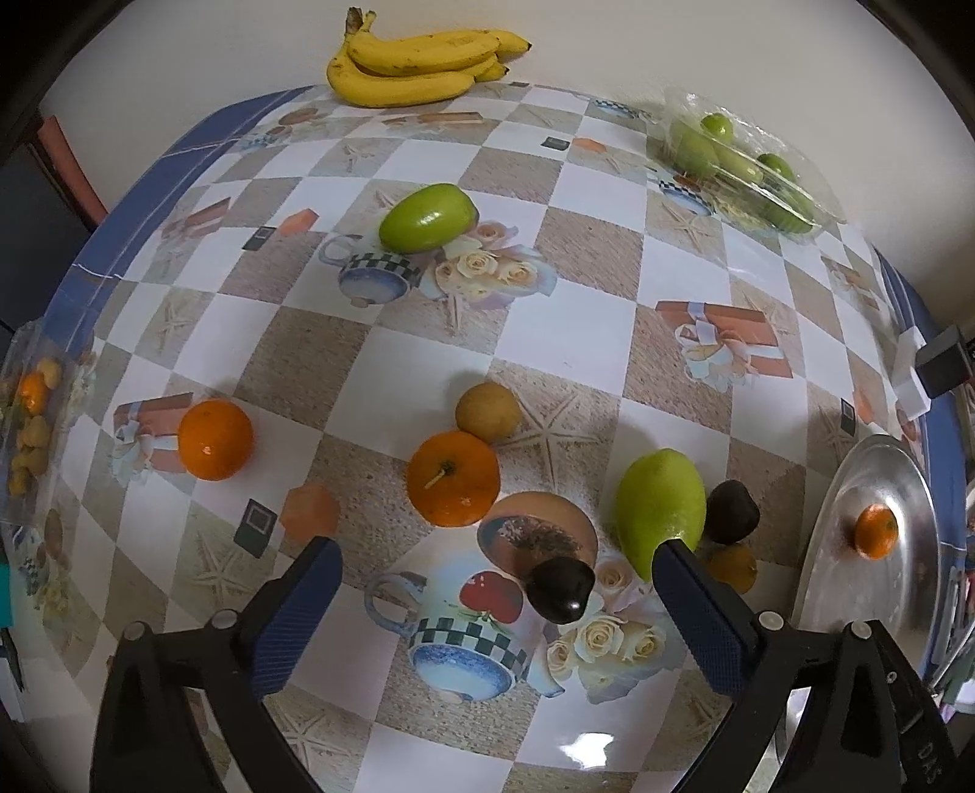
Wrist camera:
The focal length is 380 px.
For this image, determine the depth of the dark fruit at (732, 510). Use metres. 0.141
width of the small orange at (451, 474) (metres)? 0.035
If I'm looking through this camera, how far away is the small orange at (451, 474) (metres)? 0.134
